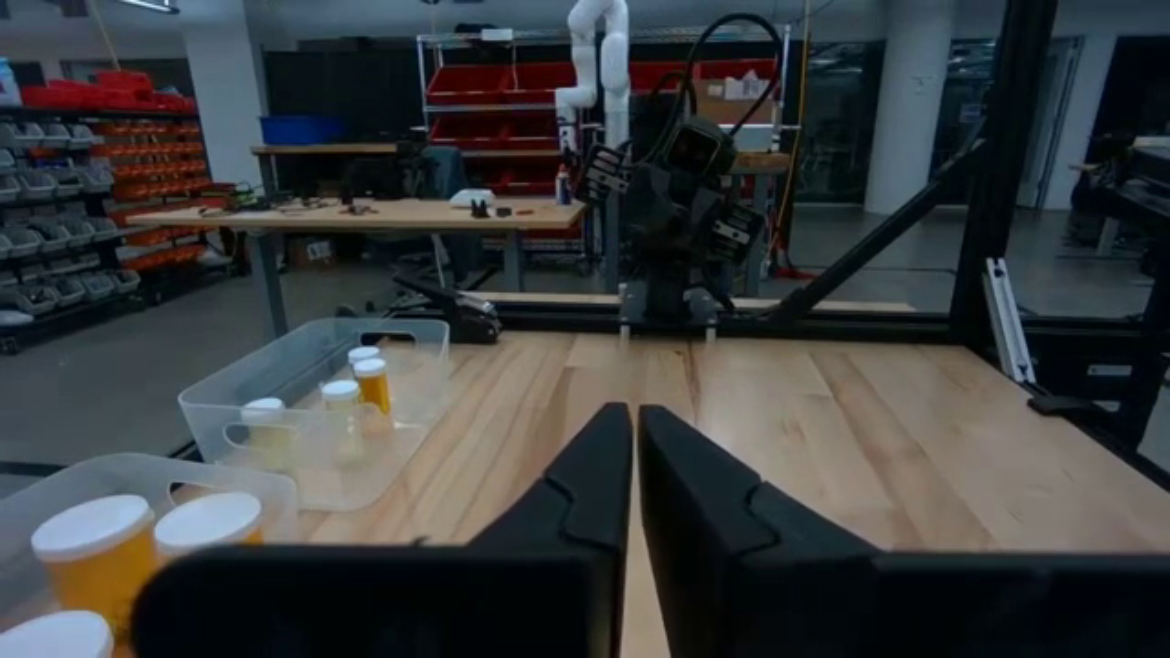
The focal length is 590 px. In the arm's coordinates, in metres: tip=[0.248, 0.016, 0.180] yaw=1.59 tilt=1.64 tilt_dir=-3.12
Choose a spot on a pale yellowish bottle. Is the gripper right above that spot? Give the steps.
Pale yellowish bottle: pixel (92, 541)
Spot straight below the gripper: below the image
Error right in the image ≈ -0.245 m
Error up in the image ≈ 0.139 m
Image right, in the arm's axes = (cos(yaw), sin(yaw)) = (cos(1.59), sin(1.59)) = (-0.019, 1.000)
Image up, in the arm's axes = (-sin(yaw), cos(yaw)) = (-1.000, -0.019)
Move = error right * image right + error up * image up = -0.245 * (-0.019, 1.000) + 0.139 * (-1.000, -0.019) = (-0.134, -0.248) m
Goal = tip + move = (0.248, 0.016) + (-0.134, -0.248) = (0.114, -0.232) m
Distance to move = sqrt((-0.134)^2 + (-0.248)^2) = 0.282 m
Lined up (within 0.02 m)? 0.282 >= 0.02, so no
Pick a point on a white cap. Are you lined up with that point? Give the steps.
White cap: pixel (216, 520)
Spot straight below the gripper: below the image
Error right in the image ≈ -0.195 m
Error up in the image ≈ 0.154 m
Image right, in the arm's axes = (cos(yaw), sin(yaw)) = (cos(1.59), sin(1.59)) = (-0.019, 1.000)
Image up, in the arm's axes = (-sin(yaw), cos(yaw)) = (-1.000, -0.019)
Move = error right * image right + error up * image up = -0.195 * (-0.019, 1.000) + 0.154 * (-1.000, -0.019) = (-0.150, -0.198) m
Goal = tip + move = (0.248, 0.016) + (-0.150, -0.198) = (0.098, -0.182) m
Distance to move = sqrt((-0.150)^2 + (-0.198)^2) = 0.248 m
Lined up (within 0.02 m)? 0.248 >= 0.02, so no
